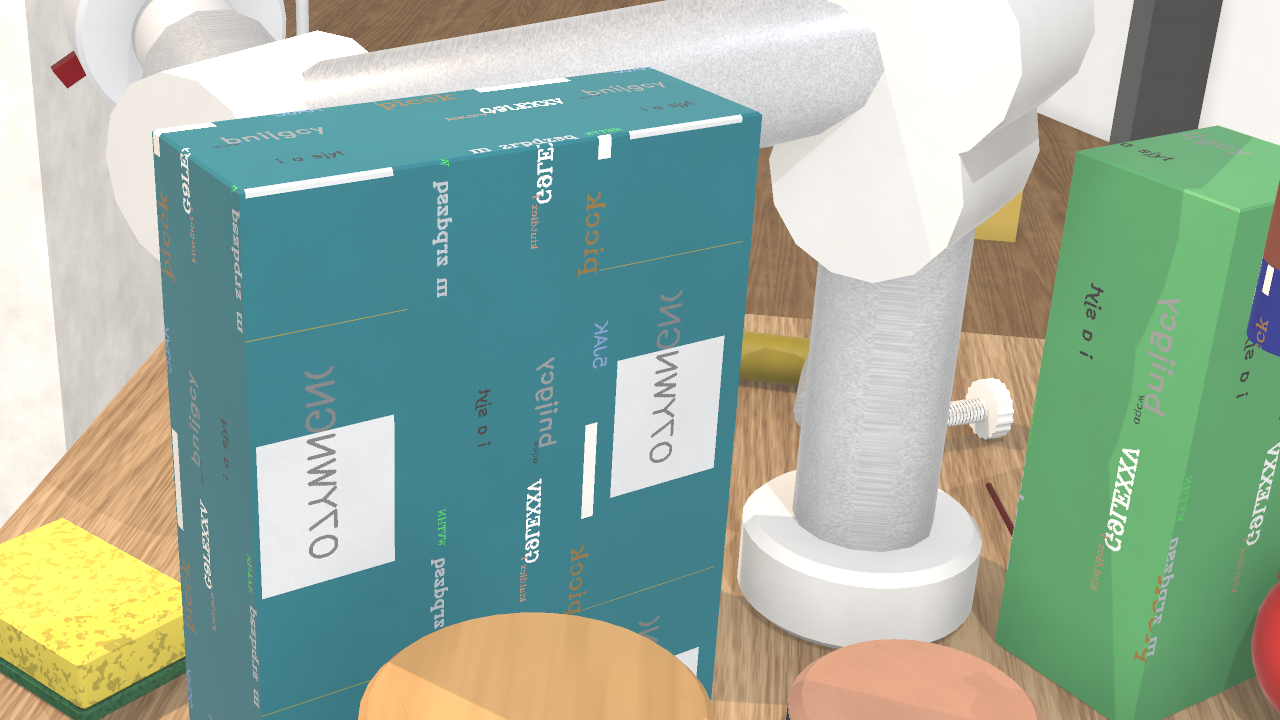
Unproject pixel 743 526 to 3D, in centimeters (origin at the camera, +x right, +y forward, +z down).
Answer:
(4.1, 67.3, 6.6)

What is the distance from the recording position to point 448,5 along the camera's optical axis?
475.9 centimetres

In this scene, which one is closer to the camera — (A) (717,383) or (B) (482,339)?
(B) (482,339)

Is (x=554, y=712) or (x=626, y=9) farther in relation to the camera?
(x=626, y=9)

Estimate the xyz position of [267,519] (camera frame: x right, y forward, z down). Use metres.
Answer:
(-0.092, 0.423, 0.039)

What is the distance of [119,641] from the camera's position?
0.58 m

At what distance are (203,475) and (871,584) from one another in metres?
0.28

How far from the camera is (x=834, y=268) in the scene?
60.0 centimetres

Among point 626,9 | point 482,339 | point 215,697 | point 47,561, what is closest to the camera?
point 482,339

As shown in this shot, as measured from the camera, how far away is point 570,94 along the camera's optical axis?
0.47m

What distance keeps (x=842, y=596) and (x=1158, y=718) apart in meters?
0.12

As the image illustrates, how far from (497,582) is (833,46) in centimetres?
21.5

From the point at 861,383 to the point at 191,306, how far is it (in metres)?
0.28

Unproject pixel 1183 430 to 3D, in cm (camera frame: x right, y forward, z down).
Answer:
(18.0, 56.5, 2.3)

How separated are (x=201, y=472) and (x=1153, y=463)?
1.041 feet

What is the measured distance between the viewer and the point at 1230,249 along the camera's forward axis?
536mm

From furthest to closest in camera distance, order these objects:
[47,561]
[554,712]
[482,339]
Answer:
[47,561]
[482,339]
[554,712]

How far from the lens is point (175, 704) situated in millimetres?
597

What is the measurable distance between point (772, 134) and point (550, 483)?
0.17 metres

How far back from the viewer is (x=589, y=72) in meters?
0.57

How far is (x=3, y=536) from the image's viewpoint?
69.2cm

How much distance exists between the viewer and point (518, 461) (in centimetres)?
46.4
